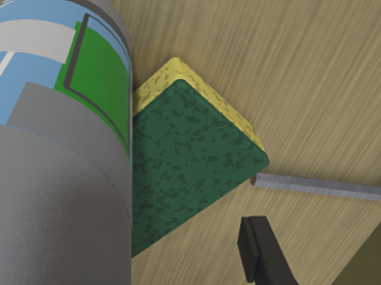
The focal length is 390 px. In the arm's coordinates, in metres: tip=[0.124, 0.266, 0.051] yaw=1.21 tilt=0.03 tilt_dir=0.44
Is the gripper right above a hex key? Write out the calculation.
Hex key: at (344, 187)
Where the gripper would land: (141, 189)
Error right in the image ≈ 0.103 m
Error up in the image ≈ -0.022 m
Image right, in the arm's axes = (cos(yaw), sin(yaw)) = (cos(1.21), sin(1.21)) = (0.353, 0.936)
Image up, in the arm's axes = (-sin(yaw), cos(yaw)) = (-0.936, 0.353)
Move = error right * image right + error up * image up = 0.103 * (0.353, 0.936) + (-0.022) * (-0.936, 0.353) = (0.057, 0.089) m
Goal = tip + move = (0.124, 0.266) + (0.057, 0.089) = (0.181, 0.355) m
Length of the move = sqrt(0.057^2 + 0.089^2) = 0.106 m
Lined up (within 0.02 m)? 0.106 >= 0.02, so no
